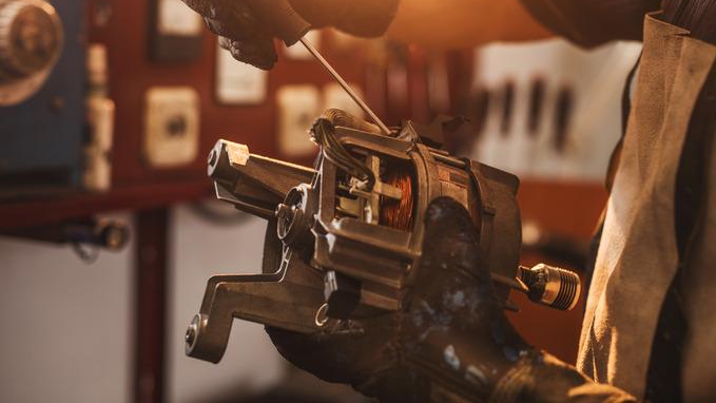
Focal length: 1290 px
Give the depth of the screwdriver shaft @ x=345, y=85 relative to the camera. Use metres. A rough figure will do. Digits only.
0.92

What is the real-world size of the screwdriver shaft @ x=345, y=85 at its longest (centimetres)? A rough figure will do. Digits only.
9

